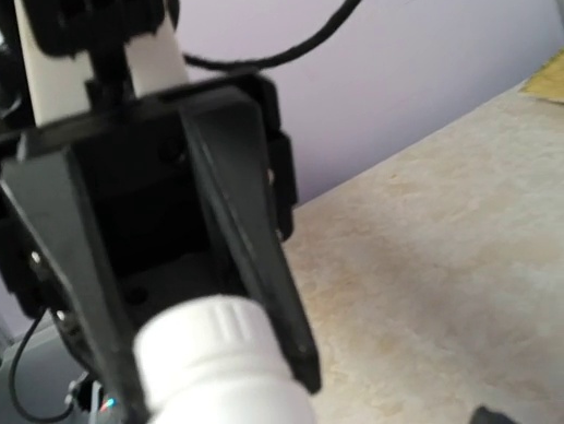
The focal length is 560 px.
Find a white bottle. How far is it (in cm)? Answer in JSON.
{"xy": [213, 366], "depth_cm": 9.4}
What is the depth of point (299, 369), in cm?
10.7
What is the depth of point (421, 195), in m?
0.642
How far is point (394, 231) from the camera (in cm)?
60.5
